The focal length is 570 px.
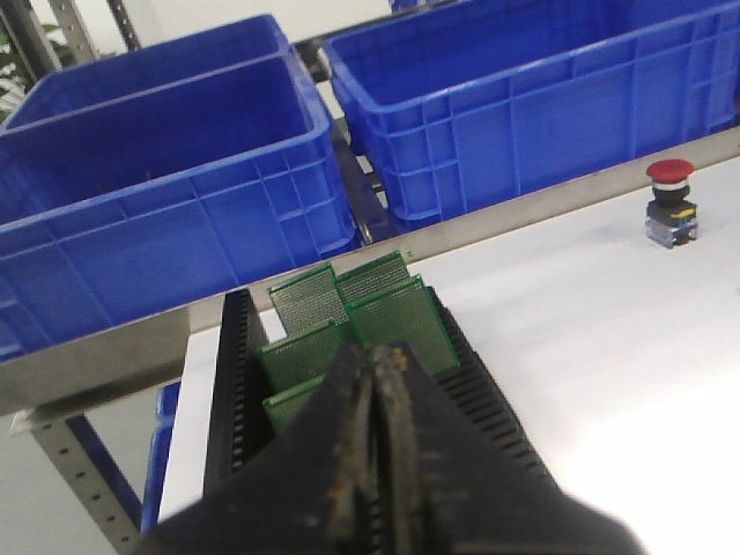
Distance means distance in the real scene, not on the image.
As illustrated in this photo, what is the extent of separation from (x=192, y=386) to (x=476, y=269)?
0.963ft

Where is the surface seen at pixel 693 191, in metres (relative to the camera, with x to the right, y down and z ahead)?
(0.340, -0.066, 0.607)

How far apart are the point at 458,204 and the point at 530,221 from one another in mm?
87

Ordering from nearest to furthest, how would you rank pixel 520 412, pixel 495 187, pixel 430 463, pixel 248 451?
pixel 430 463 < pixel 248 451 < pixel 520 412 < pixel 495 187

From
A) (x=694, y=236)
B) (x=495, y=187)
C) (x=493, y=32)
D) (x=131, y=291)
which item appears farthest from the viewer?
(x=493, y=32)

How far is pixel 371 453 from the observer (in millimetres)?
105

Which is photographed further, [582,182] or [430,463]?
[582,182]

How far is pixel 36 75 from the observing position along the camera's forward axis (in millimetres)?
1064

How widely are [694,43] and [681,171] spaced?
16.3 centimetres

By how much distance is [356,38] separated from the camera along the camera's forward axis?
76.0 centimetres

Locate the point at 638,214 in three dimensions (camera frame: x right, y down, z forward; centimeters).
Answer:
(27.7, -4.1, 59.3)

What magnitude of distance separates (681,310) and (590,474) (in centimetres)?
18.0

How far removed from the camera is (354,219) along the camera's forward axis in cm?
64.9

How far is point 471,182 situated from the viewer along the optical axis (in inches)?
23.56

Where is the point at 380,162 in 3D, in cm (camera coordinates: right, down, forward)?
(1.1, -9.6, 59.6)

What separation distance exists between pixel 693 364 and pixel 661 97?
318 millimetres

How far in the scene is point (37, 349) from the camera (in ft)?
1.885

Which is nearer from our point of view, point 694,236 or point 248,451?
point 248,451

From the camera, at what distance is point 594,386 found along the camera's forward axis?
41.1 cm

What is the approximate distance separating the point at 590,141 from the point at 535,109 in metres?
0.082

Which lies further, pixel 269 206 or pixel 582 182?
pixel 582 182

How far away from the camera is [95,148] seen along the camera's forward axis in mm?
759

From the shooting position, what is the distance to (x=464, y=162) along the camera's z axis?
583 millimetres
